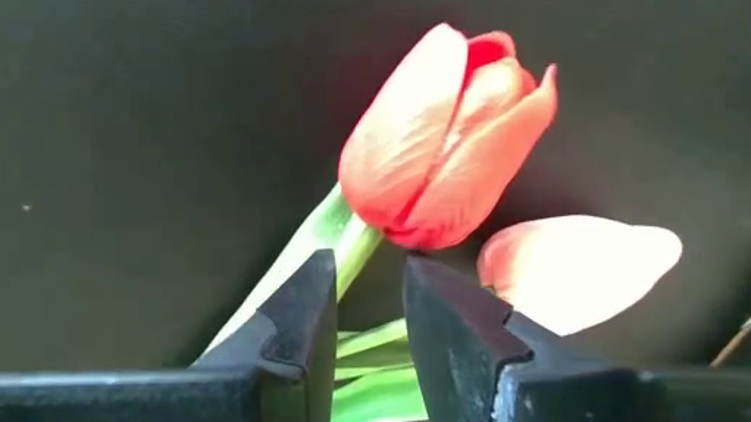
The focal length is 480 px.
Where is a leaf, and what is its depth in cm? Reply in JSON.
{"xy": [371, 356], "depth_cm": 13.7}
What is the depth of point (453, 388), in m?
0.08
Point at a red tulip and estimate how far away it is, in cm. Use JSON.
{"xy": [451, 137], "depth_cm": 9.1}
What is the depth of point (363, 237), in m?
0.12
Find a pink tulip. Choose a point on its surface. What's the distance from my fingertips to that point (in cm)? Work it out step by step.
Where the fingertips would meet: pixel (382, 269), depth ~ 10.9 cm
Pink tulip: pixel (584, 269), depth ~ 11.4 cm
Forward = object depth - fingertip depth = 11.4 - 10.9 = 0.5 cm
Right of the fingertips ~ 4.9 cm
Down from the fingertips ~ 0.1 cm
Distance = sqrt(forward**2 + right**2 + down**2) = sqrt(0.5**2 + 4.9**2 + 0.1**2) = 4.9 cm
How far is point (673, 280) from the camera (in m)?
0.15
